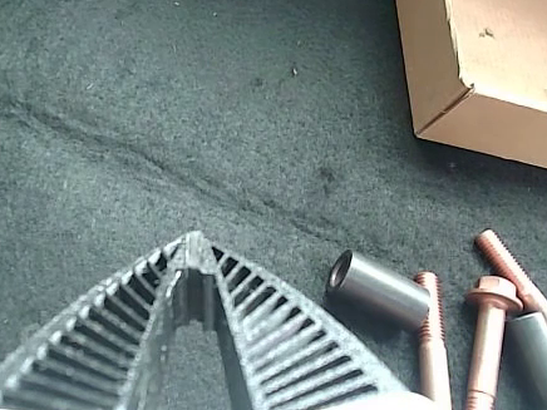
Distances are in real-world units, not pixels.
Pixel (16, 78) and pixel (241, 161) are 0.087 metres apart.
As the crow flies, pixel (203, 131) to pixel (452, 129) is 0.114 metres.
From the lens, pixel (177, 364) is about 0.181 metres away.
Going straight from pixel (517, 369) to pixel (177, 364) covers 0.136 metres.
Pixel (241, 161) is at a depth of 0.221 metres.
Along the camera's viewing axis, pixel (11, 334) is 0.164 metres out.
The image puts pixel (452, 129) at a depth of 0.258 metres.
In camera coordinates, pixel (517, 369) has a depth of 0.233 metres.
